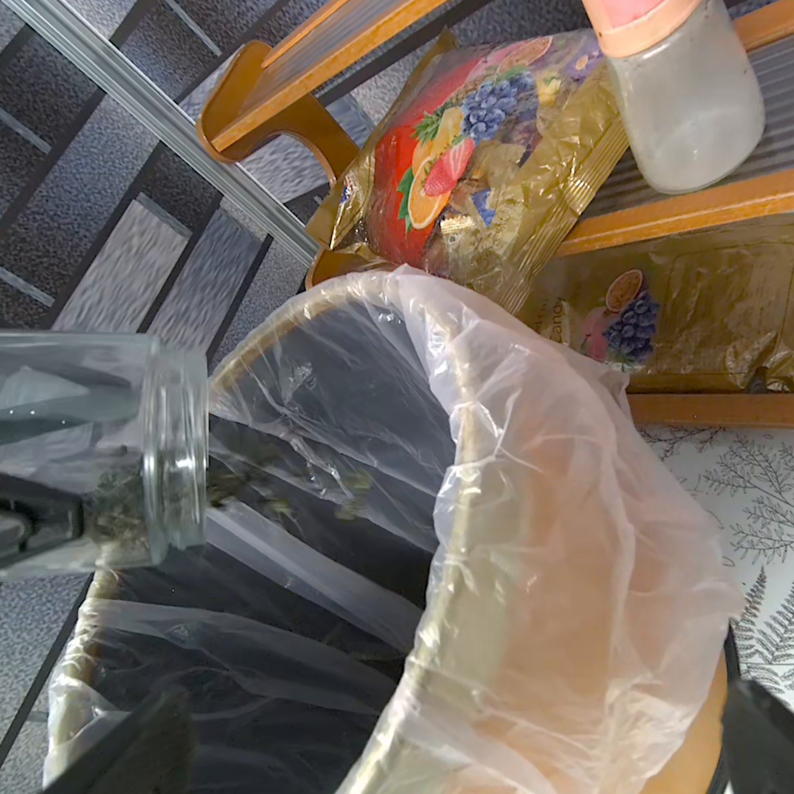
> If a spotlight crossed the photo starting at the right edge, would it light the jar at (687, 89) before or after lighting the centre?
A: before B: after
A
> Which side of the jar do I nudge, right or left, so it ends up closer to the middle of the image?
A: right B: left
A
